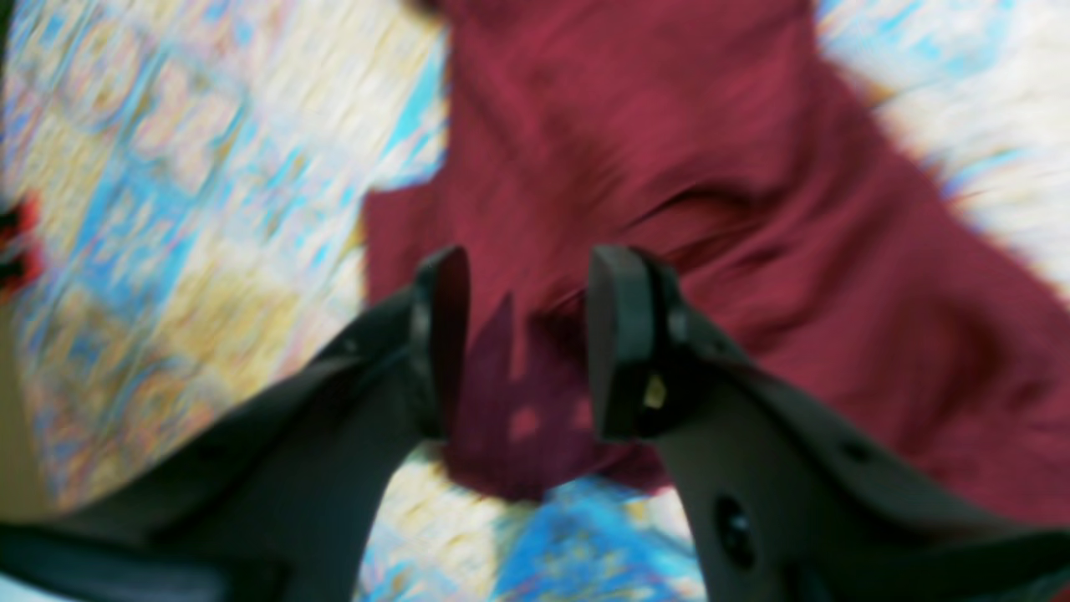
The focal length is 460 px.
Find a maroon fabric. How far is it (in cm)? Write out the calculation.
Position in the image: (663, 132)
Edges: (368, 236), (1012, 264)
Size in the image = √((1012 - 368)² + (264 - 236)²) = 645 px
True size ≈ 32.3 cm
Depth = focal length × true size / size in the image = 460 × 32.3 / 645 = 23.0 cm
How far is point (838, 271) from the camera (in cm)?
21.5
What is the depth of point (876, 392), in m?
0.213
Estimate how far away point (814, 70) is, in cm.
21.7
